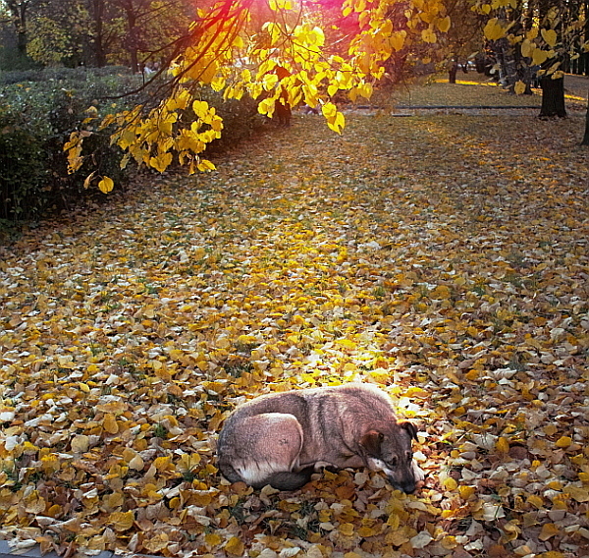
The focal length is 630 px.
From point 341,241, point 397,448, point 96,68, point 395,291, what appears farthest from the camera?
point 96,68

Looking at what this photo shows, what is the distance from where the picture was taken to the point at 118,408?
488cm

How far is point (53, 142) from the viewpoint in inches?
396

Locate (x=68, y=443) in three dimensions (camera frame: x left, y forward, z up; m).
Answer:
(1.61, 4.48, -1.17)

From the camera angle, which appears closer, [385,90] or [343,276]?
[343,276]

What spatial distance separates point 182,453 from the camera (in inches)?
169

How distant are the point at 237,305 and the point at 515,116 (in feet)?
52.1

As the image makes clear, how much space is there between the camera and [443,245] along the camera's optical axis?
27.9ft

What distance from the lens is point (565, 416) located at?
4.48 meters

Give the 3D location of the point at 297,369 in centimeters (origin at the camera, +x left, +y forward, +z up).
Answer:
(-3, 541, -78)

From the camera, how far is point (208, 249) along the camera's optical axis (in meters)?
9.06

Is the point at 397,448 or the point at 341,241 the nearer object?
the point at 397,448

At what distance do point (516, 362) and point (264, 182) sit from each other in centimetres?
870

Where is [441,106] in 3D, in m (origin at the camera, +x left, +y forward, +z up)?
(-5.51, 23.70, 6.47)

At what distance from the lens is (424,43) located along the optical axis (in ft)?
52.4

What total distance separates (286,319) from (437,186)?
635 cm

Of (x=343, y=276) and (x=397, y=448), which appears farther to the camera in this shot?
(x=343, y=276)

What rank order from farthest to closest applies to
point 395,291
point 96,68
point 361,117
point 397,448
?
point 96,68
point 361,117
point 395,291
point 397,448

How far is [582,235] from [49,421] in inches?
279

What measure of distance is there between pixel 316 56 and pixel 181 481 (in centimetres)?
324

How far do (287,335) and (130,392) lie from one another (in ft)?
5.33

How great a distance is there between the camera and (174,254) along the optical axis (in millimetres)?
8914

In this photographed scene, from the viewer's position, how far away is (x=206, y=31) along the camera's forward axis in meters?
4.43
